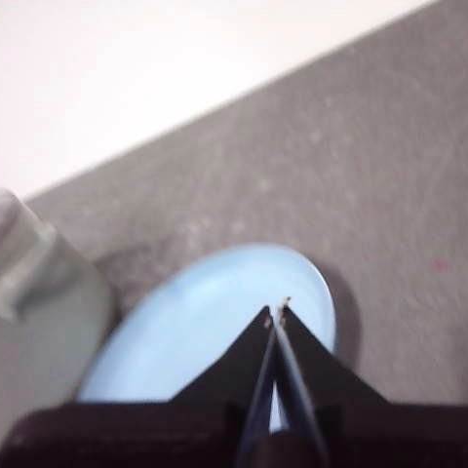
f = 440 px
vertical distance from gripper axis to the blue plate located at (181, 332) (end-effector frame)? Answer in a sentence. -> Viewed through the wrist-mounted camera, the blue plate is displaced vertically from the gripper's boresight by 131 mm down.
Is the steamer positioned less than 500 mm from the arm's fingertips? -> Yes
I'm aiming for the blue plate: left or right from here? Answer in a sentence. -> In the photo, the blue plate is found to the left of the gripper.
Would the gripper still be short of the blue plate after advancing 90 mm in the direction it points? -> Yes
